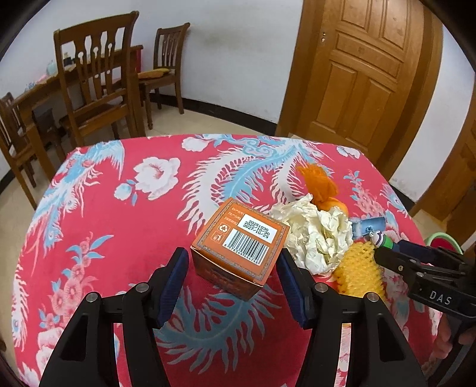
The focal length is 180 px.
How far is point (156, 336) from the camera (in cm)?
9.5
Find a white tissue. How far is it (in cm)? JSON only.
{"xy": [319, 237], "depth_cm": 11.4}
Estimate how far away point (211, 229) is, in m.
0.100
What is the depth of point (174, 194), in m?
0.181
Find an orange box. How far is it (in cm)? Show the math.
Location: (237, 249)
Edges: (201, 229), (272, 266)
Size in pixels = √((272 − 201)² + (266 − 229)²) = 80 px
Real size ≈ 4.3 cm
Depth = focal length × real size ÷ size in pixels = 180 × 4.3 ÷ 80 = 9.7 cm
